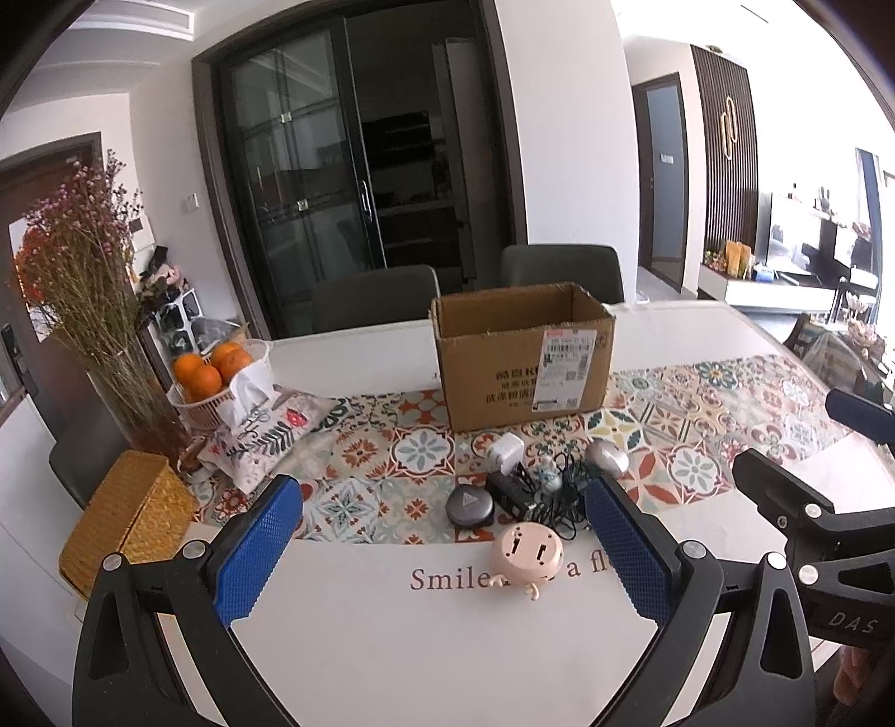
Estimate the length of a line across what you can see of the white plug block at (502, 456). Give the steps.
Real size: about 5.7 cm
Edges: (487, 471), (521, 439)
Apparent size = sqrt((521 - 487)^2 + (471 - 439)^2) = 47 px
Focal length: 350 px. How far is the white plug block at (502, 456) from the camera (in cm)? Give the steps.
Distance = focal length * real size / apparent size = 350 * 5.7 / 47 = 42.4 cm
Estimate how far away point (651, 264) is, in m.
3.29
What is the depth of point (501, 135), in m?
1.27
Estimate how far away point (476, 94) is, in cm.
126.0
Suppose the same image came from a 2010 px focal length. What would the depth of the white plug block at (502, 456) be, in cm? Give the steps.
Distance = focal length * real size / apparent size = 2010 * 5.7 / 47 = 243.8 cm
